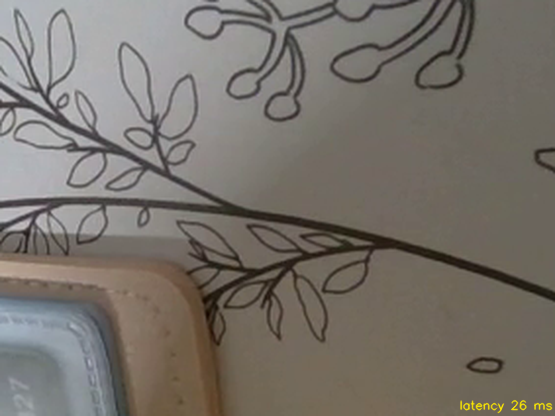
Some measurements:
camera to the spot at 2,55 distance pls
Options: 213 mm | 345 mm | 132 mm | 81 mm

81 mm

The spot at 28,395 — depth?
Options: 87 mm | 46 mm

87 mm

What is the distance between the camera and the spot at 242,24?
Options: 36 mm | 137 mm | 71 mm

71 mm

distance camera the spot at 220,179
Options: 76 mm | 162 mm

76 mm

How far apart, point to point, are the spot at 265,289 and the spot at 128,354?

18 mm

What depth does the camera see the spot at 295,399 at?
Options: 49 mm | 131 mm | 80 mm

80 mm

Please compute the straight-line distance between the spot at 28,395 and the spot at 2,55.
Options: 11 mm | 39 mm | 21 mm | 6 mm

39 mm

